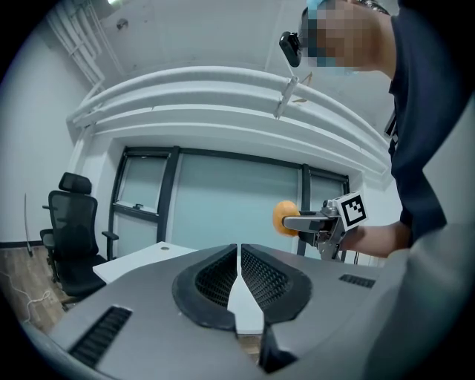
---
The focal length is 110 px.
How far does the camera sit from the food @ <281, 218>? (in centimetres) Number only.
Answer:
25.3
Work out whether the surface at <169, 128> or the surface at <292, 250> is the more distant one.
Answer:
surface at <292, 250>
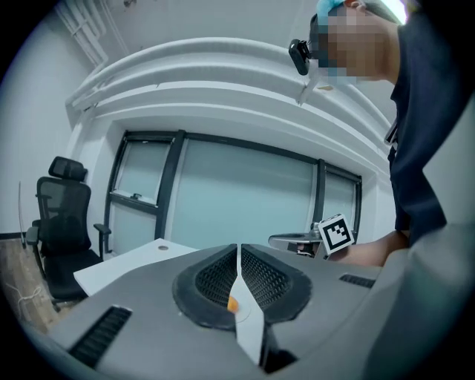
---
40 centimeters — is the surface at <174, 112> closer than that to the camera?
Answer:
No.
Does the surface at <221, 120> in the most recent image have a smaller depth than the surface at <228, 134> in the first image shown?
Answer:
Yes.
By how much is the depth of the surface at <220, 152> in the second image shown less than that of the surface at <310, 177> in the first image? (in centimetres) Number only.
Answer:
20.4
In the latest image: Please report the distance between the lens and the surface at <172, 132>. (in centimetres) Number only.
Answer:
114.4
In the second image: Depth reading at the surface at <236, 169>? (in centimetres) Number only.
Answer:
121.2
